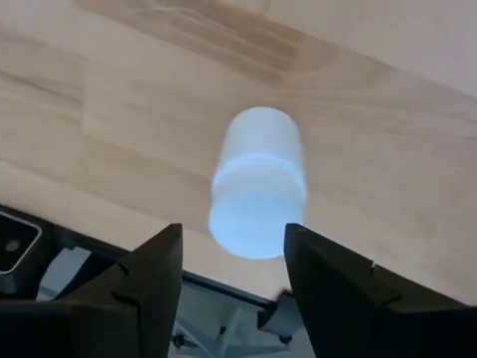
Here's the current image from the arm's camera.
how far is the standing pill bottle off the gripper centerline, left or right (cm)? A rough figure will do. 1 cm to the right
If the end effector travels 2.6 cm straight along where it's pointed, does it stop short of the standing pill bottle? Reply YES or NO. NO
